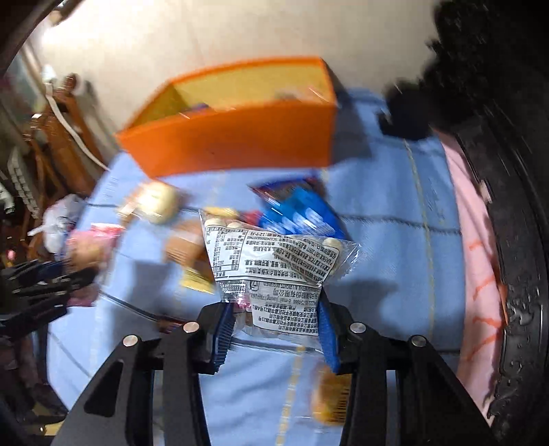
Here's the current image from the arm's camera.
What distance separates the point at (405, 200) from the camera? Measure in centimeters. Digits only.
26.1

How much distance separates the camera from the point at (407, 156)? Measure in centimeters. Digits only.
29.9

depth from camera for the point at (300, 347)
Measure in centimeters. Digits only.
19.9

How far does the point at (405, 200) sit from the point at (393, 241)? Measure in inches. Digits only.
2.8

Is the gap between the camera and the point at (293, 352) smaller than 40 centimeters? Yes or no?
Yes

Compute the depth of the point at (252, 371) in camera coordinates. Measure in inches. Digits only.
7.6

